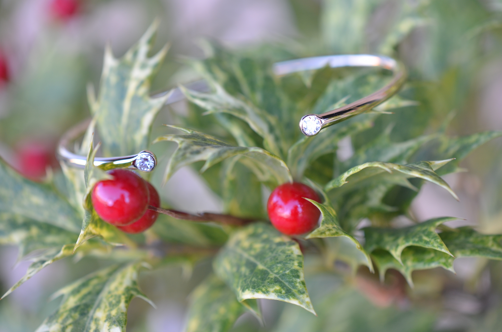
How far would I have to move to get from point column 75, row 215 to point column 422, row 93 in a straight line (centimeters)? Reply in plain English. Straight-line distance, point column 75, row 215 to point column 422, row 93: 8.8 cm.
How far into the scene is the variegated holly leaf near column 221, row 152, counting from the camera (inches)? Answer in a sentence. The variegated holly leaf near column 221, row 152 lies at roughly 3.6 in from the camera.
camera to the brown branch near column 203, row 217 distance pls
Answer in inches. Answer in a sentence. Seen from the camera, the brown branch near column 203, row 217 lies at a depth of 4.2 in.
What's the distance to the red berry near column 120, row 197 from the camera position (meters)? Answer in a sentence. The distance between the lens and the red berry near column 120, row 197 is 0.098 m.
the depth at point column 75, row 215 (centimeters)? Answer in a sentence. Relative to the camera, point column 75, row 215 sits at a depth of 12.4 cm.
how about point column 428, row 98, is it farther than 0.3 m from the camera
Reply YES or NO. NO
